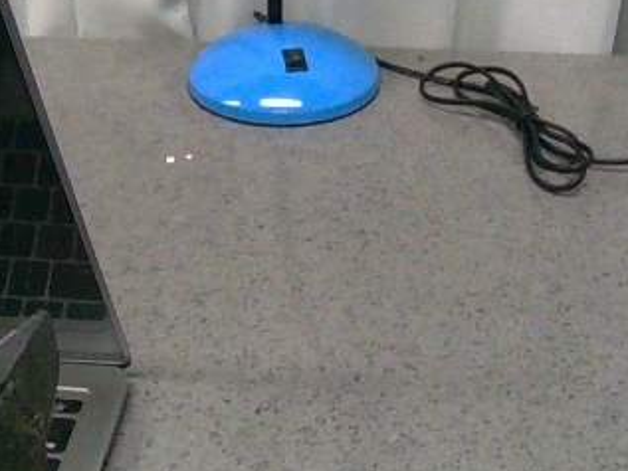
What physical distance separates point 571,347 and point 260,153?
0.226 metres

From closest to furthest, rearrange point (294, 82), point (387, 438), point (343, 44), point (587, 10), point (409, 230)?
point (387, 438) < point (409, 230) < point (294, 82) < point (343, 44) < point (587, 10)

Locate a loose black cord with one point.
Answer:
(559, 143)

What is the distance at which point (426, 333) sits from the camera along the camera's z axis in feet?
1.213

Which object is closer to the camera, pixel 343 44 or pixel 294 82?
pixel 294 82

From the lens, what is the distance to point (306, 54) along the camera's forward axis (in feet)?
1.790

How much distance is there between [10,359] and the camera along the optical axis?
85 mm

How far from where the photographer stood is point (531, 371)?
13.84 inches

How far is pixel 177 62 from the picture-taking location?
0.605 m

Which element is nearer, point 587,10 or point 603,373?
point 603,373

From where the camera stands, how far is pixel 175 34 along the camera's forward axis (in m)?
0.634

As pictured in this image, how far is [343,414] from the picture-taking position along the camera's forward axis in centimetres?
33.0

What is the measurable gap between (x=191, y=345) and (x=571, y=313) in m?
0.179

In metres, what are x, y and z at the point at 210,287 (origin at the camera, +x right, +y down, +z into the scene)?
(-0.051, 0.025, 0.393)

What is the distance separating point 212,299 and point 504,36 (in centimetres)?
38.4

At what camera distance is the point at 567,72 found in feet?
1.968

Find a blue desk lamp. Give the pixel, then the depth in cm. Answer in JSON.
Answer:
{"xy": [284, 72], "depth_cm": 53.2}

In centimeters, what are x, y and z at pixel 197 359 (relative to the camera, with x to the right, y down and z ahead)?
(-5.2, 5.4, 35.3)

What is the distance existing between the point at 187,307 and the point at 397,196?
0.480 feet
